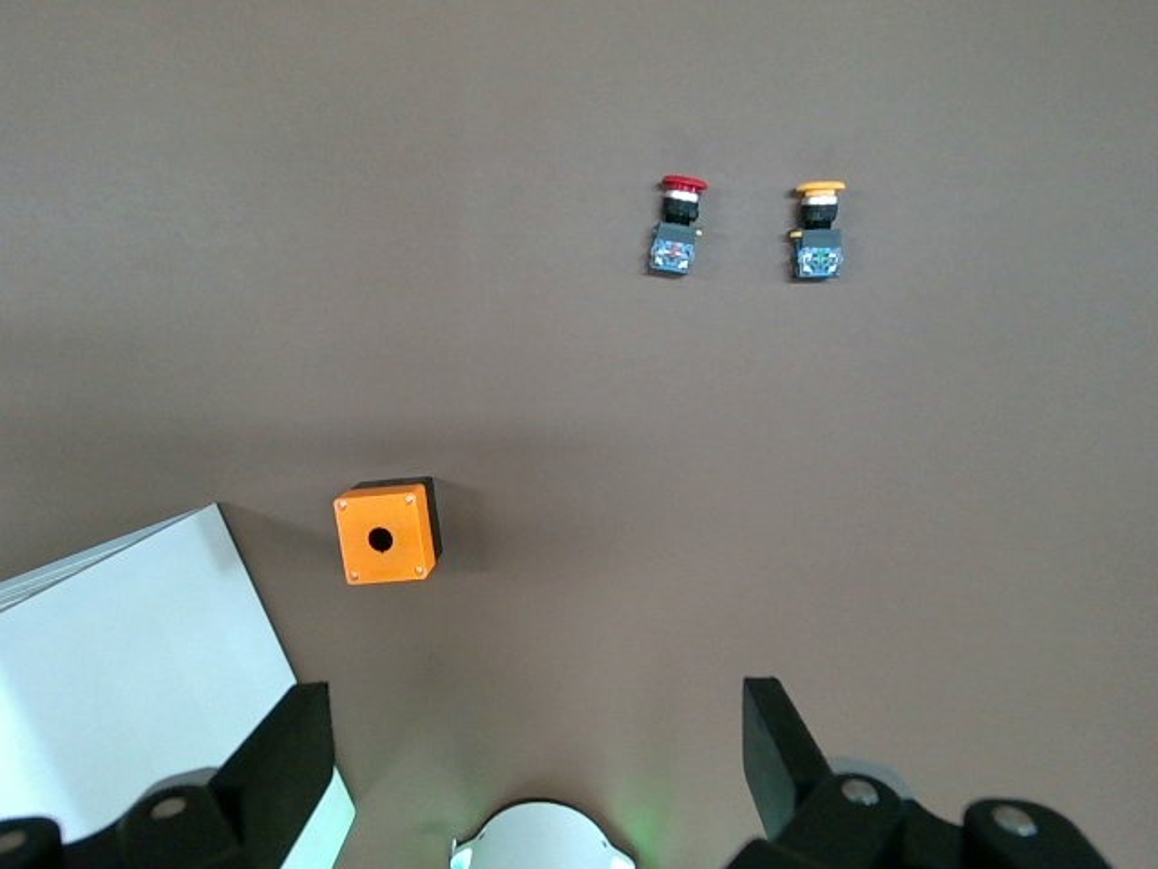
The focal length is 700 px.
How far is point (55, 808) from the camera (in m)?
0.40
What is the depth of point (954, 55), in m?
0.57
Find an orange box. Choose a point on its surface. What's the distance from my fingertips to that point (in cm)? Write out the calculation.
Where the fingertips would meet: pixel (536, 692), depth ≈ 16.4 cm
Orange box: pixel (388, 516), depth ≈ 59.6 cm
Ahead = object depth - fingertip depth = 59.6 - 16.4 = 43.2 cm
Right of the fingertips ≈ -15.5 cm
Down from the fingertips ≈ 0.8 cm
Distance = √(ahead² + right² + down²) = √(43.2² + (-15.5)² + 0.8²) = 45.9 cm
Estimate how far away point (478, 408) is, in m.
0.64
